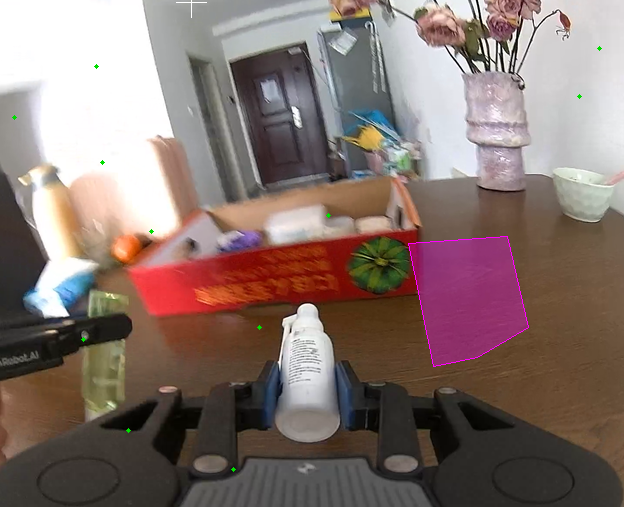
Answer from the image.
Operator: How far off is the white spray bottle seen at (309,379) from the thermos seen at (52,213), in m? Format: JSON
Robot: {"value_m": 0.902}
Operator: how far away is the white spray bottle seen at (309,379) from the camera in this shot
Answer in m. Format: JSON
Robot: {"value_m": 0.117}
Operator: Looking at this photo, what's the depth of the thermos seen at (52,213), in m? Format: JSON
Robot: {"value_m": 0.663}
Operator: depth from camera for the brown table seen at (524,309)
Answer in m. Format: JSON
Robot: {"value_m": 0.251}
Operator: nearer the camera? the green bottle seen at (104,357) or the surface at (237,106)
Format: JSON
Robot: {"value": "green bottle seen at (104,357)"}
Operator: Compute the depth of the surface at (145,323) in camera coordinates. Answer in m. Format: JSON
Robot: {"value_m": 0.371}
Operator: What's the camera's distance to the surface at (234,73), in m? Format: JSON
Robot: {"value_m": 4.324}
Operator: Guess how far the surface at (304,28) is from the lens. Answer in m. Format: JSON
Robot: {"value_m": 3.947}
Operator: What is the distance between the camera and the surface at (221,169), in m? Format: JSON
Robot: {"value_m": 3.809}
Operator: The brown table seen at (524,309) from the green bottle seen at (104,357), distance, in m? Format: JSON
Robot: {"value_m": 0.353}
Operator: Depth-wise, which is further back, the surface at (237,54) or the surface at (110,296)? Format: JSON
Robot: {"value": "surface at (237,54)"}
